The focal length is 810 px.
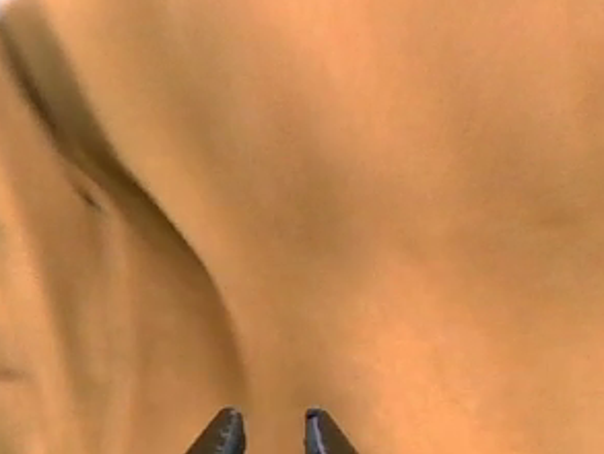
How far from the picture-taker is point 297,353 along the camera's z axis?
194mm

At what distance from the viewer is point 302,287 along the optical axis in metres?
0.197

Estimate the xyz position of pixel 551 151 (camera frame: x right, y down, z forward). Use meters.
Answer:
(0.058, -0.017, 0.192)

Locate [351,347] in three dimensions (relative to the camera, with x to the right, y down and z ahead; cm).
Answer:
(1.2, 2.9, 19.4)

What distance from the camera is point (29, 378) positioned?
0.189 m

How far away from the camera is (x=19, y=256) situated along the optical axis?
0.191 meters

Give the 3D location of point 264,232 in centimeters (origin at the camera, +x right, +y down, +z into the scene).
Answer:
(-0.9, 0.2, 19.9)

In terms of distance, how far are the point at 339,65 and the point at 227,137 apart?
31 mm

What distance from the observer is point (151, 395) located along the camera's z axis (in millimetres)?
194

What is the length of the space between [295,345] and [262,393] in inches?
0.55

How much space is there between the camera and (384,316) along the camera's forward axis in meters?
0.196

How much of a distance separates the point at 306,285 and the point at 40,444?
7.5 centimetres

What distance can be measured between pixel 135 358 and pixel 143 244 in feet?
0.101

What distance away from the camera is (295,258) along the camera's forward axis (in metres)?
0.198

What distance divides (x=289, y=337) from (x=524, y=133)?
0.073 m

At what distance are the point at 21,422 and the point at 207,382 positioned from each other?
0.150ft

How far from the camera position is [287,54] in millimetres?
195

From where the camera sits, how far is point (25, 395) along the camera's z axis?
0.620 feet
